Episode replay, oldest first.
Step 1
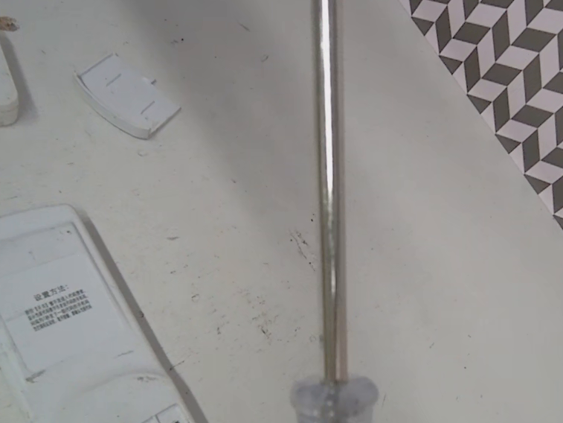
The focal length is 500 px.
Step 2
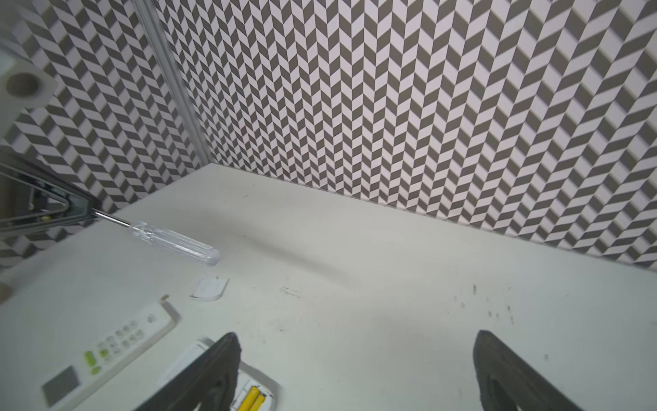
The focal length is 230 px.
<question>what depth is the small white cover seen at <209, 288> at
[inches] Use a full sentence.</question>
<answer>The small white cover seen at <209, 288> sits 15.8 inches from the camera.</answer>
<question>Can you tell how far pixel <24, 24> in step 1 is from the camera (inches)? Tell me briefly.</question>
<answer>The scene depth at pixel <24, 24> in step 1 is 12.6 inches.</answer>
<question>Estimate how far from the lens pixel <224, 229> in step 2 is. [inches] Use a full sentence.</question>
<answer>The distance between the lens and pixel <224, 229> in step 2 is 20.6 inches.</answer>
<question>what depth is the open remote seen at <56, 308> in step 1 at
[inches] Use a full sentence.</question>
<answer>Relative to the camera, the open remote seen at <56, 308> in step 1 sits at a depth of 8.8 inches.</answer>
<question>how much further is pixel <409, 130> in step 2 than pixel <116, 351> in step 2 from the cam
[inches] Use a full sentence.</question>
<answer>Pixel <409, 130> in step 2 is more remote from the camera than pixel <116, 351> in step 2 by 5.9 inches.</answer>
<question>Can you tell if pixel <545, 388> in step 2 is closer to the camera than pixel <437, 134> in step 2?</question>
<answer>Yes.</answer>
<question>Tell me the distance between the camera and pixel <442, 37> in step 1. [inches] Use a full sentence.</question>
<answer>Measured from the camera, pixel <442, 37> in step 1 is 20.9 inches away.</answer>
